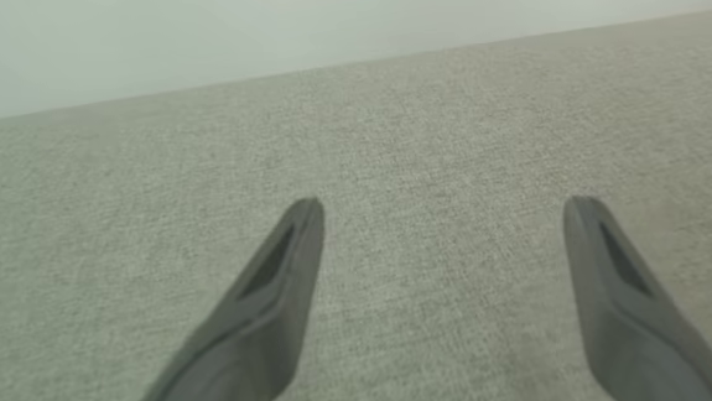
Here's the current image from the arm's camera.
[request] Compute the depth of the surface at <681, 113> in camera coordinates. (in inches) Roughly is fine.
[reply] 8 in
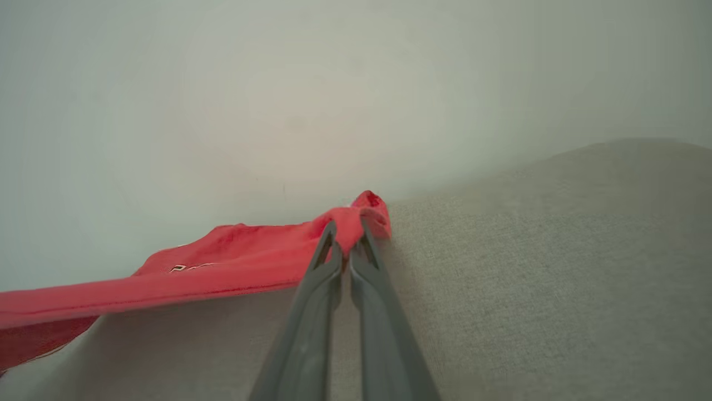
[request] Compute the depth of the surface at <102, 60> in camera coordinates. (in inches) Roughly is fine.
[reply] 14 in
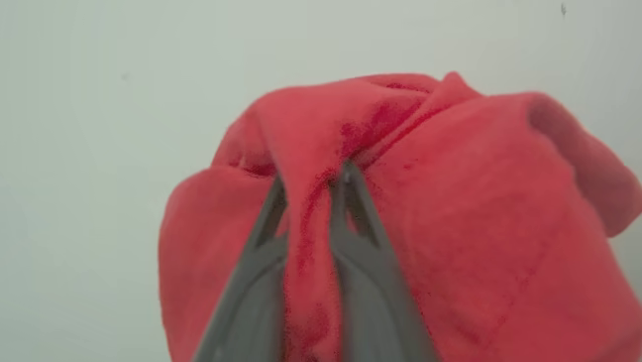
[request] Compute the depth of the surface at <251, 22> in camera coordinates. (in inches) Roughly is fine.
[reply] 15 in
